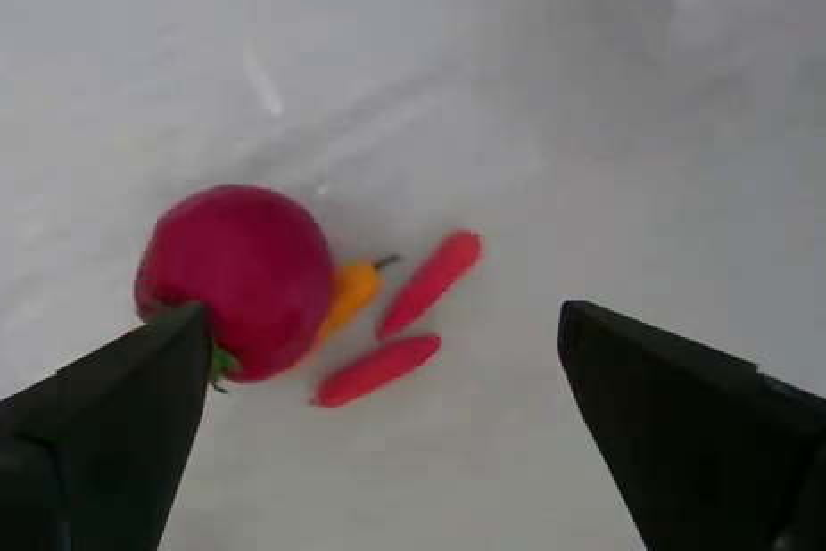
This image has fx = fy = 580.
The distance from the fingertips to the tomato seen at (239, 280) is 7.5 cm.
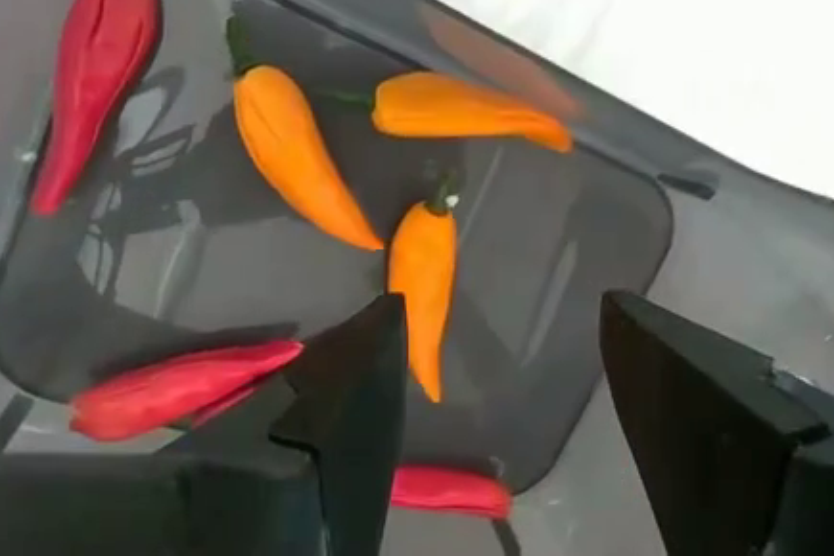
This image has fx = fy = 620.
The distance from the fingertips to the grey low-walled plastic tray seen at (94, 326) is 11.2 cm.
